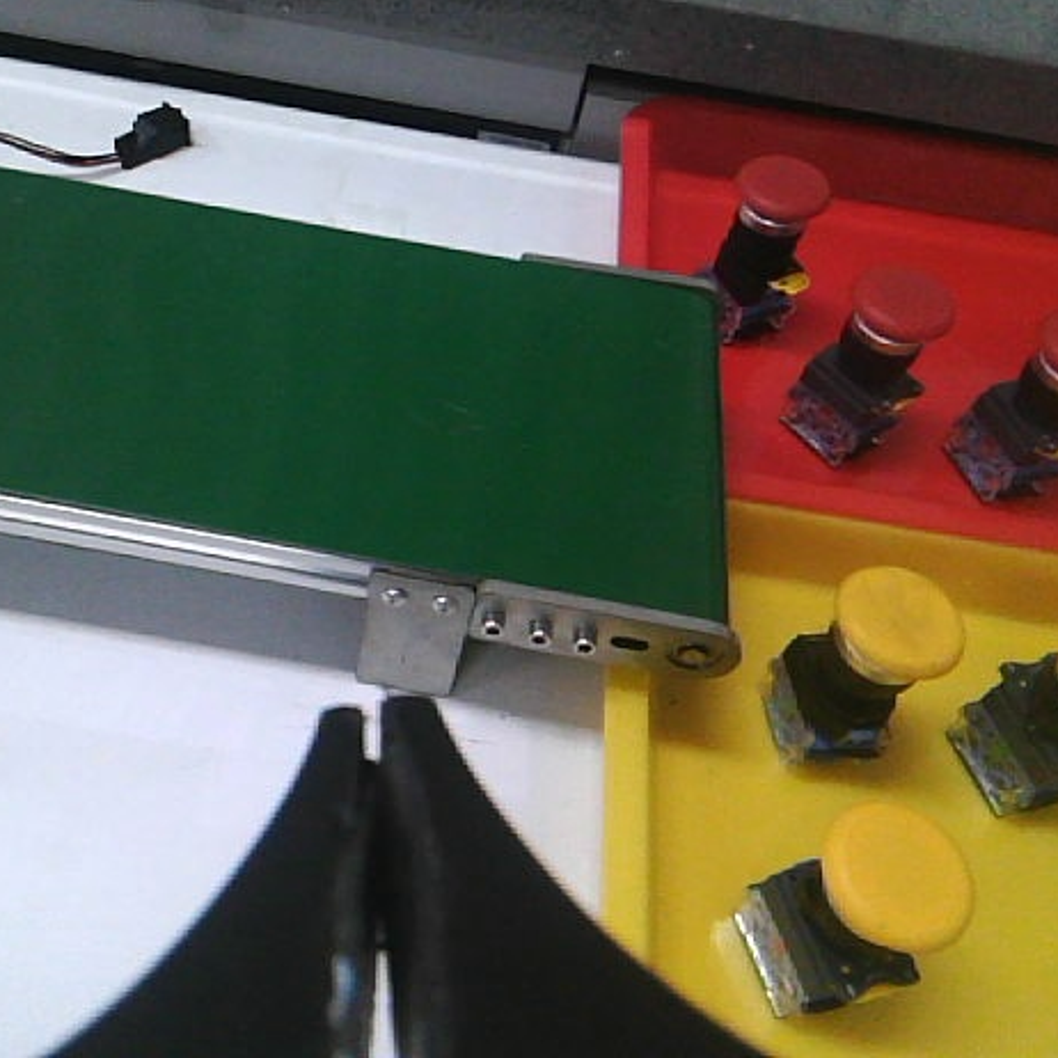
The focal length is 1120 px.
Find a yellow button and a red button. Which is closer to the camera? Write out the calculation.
Yellow button: at (896, 880), depth ≈ 28.7 cm
Red button: at (784, 188), depth ≈ 46.0 cm
Depths: 28.7 < 46.0
Answer: yellow button
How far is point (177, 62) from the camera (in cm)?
60.0
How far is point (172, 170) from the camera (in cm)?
55.9
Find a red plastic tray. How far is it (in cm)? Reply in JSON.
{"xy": [1004, 223], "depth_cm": 57.9}
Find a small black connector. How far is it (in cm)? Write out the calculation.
Position in the image: (159, 131)
Endpoints: (117, 150), (186, 120)
Apparent size = √((186 − 117)² + (150 − 120)²) = 75 px
Real size ≈ 3.8 cm
Depth = focal length × real size / apparent size = 1120 × 3.8 / 75 = 56.7 cm
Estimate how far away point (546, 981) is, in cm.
6.7
